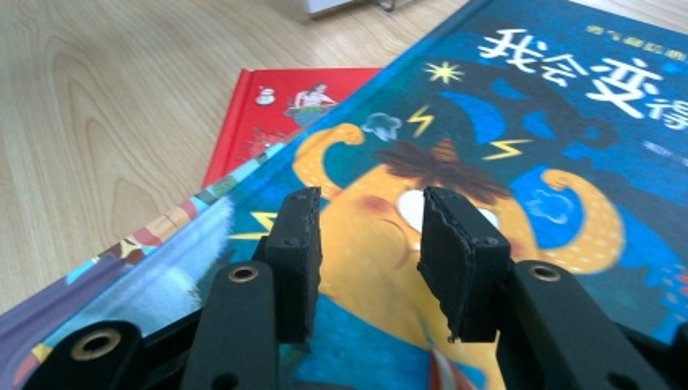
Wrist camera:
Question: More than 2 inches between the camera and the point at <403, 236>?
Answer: yes

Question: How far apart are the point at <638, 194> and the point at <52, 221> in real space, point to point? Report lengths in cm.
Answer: 25.4 centimetres

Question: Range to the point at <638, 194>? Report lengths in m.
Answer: 0.127 metres

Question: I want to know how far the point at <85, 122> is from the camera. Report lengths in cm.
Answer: 21.1 centimetres

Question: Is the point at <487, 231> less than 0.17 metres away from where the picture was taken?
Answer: yes

